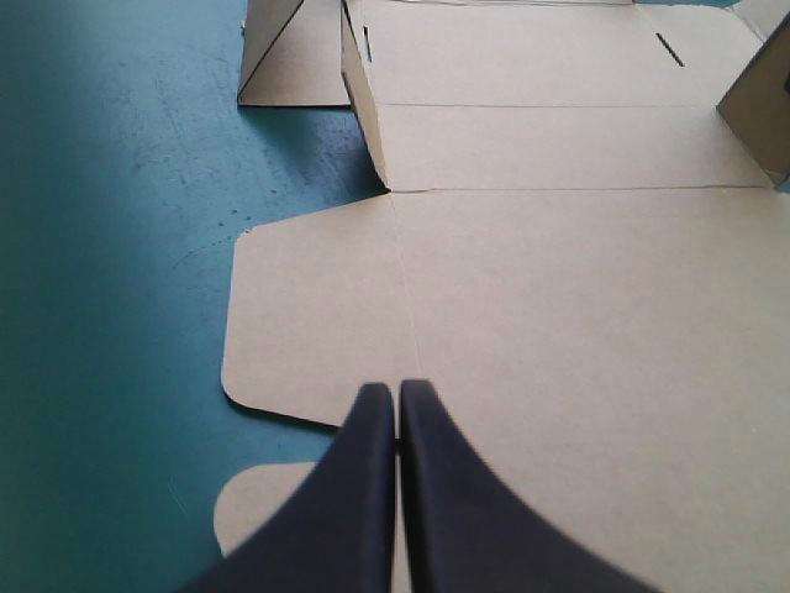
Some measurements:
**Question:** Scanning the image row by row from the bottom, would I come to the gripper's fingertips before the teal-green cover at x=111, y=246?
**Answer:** Yes.

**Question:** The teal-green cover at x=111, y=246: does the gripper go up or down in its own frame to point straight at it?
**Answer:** Go down.

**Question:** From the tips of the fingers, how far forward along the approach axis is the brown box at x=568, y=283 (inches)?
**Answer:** Around 9.3in forward.

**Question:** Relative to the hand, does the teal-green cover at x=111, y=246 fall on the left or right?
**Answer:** I'm going with left.

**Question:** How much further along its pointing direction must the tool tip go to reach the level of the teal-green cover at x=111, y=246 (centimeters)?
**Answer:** 24.3cm more.

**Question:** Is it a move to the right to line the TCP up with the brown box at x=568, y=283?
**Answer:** yes

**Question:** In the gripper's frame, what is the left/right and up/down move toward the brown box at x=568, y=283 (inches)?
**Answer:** Move 4.2in right and 2.6in down.

